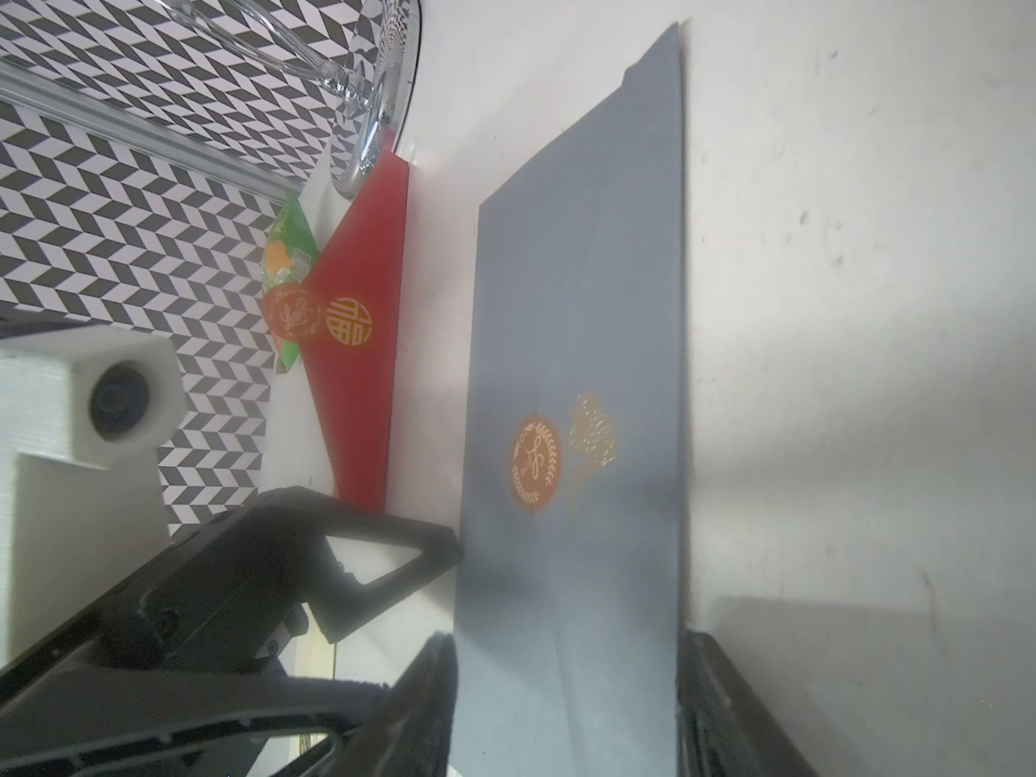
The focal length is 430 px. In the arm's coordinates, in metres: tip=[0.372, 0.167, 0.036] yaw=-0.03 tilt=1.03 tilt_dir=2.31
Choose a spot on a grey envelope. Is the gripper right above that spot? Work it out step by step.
Grey envelope: at (567, 575)
Spot straight below the gripper: (620, 631)
Error right in the picture ≈ -0.019 m
Error up in the picture ≈ 0.009 m
Picture right, in the arm's axes = (cos(yaw), sin(yaw)) = (cos(-0.03), sin(-0.03)) = (1.000, -0.030)
Picture up, in the arm's axes = (-sin(yaw), cos(yaw)) = (0.030, 1.000)
Move = error right × picture right + error up × picture up = -0.019 × (1.000, -0.030) + 0.009 × (0.030, 1.000) = (-0.019, 0.010) m
Goal = tip + move = (0.372, 0.167) + (-0.019, 0.010) = (0.353, 0.177) m
Distance to move = √((-0.019)² + 0.010²) = 0.021 m
Lined up (within 0.02 m)? 0.021 ≥ 0.02, so no
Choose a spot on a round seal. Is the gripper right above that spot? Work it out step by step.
Round seal: at (537, 443)
Spot straight below the gripper: (620, 631)
Error right in the picture ≈ -0.033 m
Error up in the picture ≈ 0.047 m
Picture right, in the arm's axes = (cos(yaw), sin(yaw)) = (cos(-0.03), sin(-0.03)) = (1.000, -0.030)
Picture up, in the arm's axes = (-sin(yaw), cos(yaw)) = (0.030, 1.000)
Move = error right × picture right + error up × picture up = -0.033 × (1.000, -0.030) + 0.047 × (0.030, 1.000) = (-0.032, 0.048) m
Goal = tip + move = (0.372, 0.167) + (-0.032, 0.048) = (0.340, 0.215) m
Distance to move = √((-0.032)² + 0.048²) = 0.058 m
Lined up (within 0.02 m)? 0.058 ≥ 0.02, so no
